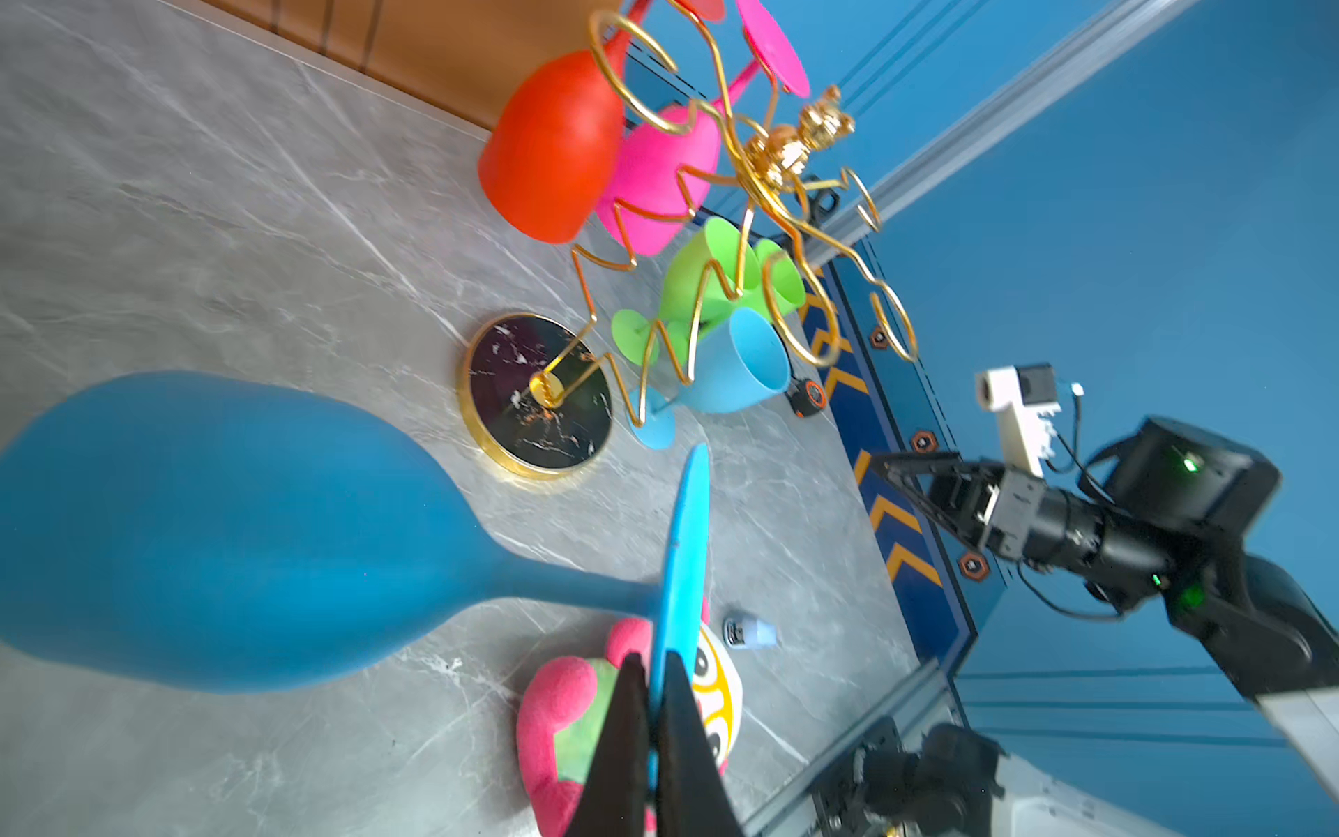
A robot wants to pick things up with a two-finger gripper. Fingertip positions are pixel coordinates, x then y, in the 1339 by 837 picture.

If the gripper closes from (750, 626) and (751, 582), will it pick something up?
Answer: No

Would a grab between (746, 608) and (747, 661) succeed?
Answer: Yes

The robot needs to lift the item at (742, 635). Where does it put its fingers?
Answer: [[746, 661], [748, 612]]

